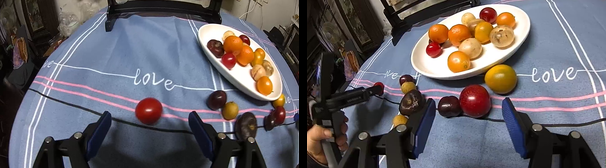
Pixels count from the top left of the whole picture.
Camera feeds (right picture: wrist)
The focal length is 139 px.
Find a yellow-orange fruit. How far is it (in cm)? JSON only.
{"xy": [500, 78], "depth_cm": 16.5}
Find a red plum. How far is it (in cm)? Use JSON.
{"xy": [475, 100], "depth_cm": 15.1}
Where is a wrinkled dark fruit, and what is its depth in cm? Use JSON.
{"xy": [412, 101], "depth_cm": 20.1}
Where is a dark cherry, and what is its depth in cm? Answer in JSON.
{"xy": [449, 106], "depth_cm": 17.1}
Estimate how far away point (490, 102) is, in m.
0.158
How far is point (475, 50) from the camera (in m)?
0.229
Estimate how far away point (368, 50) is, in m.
1.469
